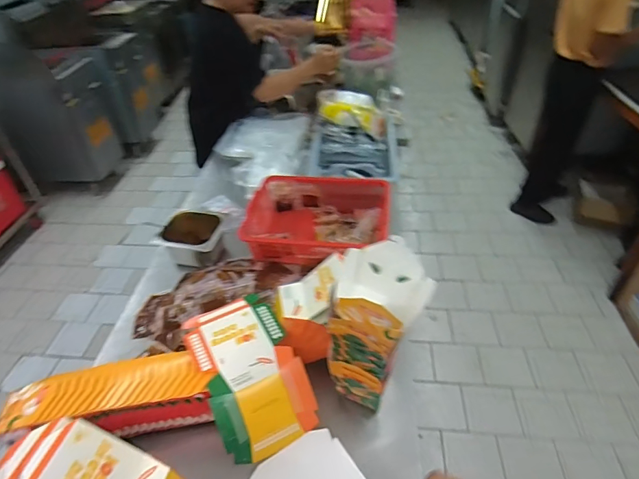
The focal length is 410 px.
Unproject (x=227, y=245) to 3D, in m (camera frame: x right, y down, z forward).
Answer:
(-0.267, 0.018, 1.193)

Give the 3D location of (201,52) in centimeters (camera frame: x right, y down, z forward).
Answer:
(-52.6, -83.2, 184.7)

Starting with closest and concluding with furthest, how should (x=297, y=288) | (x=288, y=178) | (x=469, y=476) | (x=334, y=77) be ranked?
(x=297, y=288) < (x=288, y=178) < (x=469, y=476) < (x=334, y=77)

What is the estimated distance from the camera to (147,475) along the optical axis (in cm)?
56.5

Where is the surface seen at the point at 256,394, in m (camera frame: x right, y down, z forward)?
(-0.115, 0.282, 0.748)

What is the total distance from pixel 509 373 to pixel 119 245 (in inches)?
92.29

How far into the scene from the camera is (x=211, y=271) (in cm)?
110.5

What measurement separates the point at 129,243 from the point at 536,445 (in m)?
2.461

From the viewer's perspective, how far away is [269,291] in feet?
3.391

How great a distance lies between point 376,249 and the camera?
64.5 centimetres

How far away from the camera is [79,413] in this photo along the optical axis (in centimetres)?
69.6

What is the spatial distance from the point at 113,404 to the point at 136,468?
18.2 cm

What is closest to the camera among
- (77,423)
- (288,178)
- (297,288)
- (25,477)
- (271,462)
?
(25,477)

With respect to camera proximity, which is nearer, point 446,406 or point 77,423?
point 77,423

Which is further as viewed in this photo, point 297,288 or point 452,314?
point 452,314

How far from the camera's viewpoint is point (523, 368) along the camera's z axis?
5.927ft

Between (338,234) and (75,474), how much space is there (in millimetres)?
801

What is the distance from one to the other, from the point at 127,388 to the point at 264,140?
116.2 cm

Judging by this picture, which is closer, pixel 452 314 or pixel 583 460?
pixel 583 460

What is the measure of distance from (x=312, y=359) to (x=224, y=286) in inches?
12.58

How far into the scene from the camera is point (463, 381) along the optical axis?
179.3 cm

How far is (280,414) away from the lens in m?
0.759

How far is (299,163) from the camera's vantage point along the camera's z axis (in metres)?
1.498
